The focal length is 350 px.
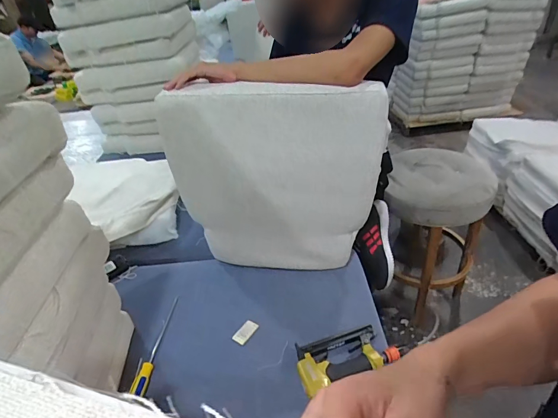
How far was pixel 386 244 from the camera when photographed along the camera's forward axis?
3.417 ft

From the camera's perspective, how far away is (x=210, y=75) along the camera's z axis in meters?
0.806

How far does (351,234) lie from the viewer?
899 millimetres

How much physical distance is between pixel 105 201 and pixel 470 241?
56.60 inches

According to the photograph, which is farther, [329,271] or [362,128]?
[329,271]

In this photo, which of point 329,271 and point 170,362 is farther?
point 329,271

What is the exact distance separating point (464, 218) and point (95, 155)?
197.6 centimetres

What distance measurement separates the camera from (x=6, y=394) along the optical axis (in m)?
0.224

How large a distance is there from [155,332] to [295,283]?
1.205 ft

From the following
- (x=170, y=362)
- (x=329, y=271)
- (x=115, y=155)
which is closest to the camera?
(x=170, y=362)

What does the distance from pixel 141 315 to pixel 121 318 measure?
0.078 metres

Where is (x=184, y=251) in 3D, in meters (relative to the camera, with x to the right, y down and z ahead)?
(-0.288, 0.131, 1.075)

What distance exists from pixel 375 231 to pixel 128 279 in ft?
2.374

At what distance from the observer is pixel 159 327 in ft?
2.836

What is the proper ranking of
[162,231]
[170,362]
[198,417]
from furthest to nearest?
[162,231] → [170,362] → [198,417]

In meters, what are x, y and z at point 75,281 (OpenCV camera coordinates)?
(-0.347, 0.124, 0.602)

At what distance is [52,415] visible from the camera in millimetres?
216

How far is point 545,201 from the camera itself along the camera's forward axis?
1.887m

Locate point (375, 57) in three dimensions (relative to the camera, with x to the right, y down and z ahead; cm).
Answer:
(19.7, -30.8, 71.8)

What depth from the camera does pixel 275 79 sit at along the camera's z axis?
0.771 meters

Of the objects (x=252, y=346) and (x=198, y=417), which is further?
(x=252, y=346)

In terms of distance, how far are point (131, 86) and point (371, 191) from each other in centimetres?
131.7

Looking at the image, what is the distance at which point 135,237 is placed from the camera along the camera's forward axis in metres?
1.068
